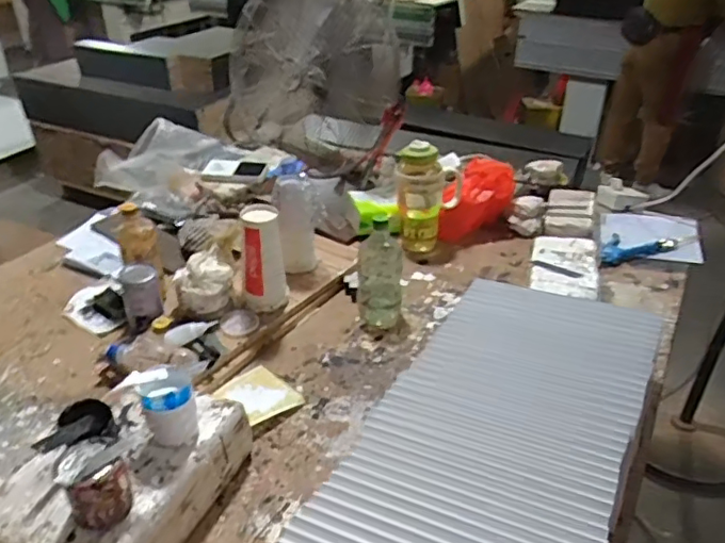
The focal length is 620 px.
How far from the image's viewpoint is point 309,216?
1142 millimetres

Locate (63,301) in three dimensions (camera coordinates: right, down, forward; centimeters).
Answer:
(-52.8, 5.4, 110.2)

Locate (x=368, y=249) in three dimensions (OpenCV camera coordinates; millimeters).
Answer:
(10, -37, 1042)

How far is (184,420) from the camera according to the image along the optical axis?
2.486 ft

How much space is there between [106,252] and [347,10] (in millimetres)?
700

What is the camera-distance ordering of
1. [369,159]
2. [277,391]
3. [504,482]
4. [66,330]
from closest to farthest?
1. [504,482]
2. [277,391]
3. [66,330]
4. [369,159]

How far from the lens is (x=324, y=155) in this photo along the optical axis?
1.557 m

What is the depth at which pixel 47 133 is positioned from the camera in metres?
2.537

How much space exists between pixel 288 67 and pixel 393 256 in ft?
1.750

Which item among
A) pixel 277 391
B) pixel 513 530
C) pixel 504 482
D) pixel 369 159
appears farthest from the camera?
pixel 369 159

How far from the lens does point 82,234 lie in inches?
49.13

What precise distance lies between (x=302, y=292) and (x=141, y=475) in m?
0.474

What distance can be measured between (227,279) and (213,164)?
0.414m

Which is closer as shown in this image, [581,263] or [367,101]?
[581,263]

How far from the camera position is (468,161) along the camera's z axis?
4.299 ft

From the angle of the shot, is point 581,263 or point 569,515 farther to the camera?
point 581,263

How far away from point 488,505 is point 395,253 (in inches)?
18.30

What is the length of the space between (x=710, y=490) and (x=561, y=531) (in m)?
1.094

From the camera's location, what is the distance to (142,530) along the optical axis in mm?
658

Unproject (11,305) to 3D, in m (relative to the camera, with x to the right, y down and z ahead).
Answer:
(-0.603, 0.058, 1.072)

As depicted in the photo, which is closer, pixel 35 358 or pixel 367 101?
pixel 35 358

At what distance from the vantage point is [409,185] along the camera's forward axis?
1214 mm

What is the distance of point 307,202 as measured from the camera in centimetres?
112.7
